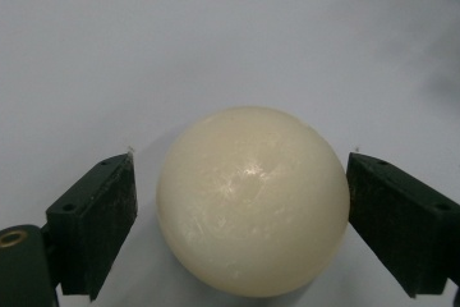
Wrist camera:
Teleop here, how wide is the round cream soap bar so I can set the jaws? No need to be exact. Tell me briefly.
6 cm, roughly.
How far is the round cream soap bar from me, looking through this camera? No need to be exact. Tell me briefly.
Roughly 9 cm from the viewpoint.
